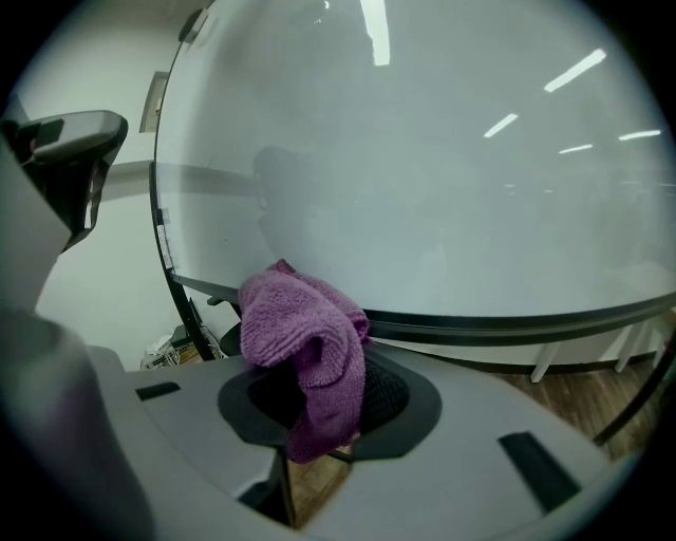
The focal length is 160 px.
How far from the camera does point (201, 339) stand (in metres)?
0.388

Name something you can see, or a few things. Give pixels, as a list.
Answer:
- bunched purple cloth [305, 346]

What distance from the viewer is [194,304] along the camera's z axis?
0.839 metres

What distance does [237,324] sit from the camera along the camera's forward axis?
2.369 feet

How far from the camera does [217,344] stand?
2.770 feet

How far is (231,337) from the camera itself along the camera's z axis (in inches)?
25.07

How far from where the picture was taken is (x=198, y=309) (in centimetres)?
84.1
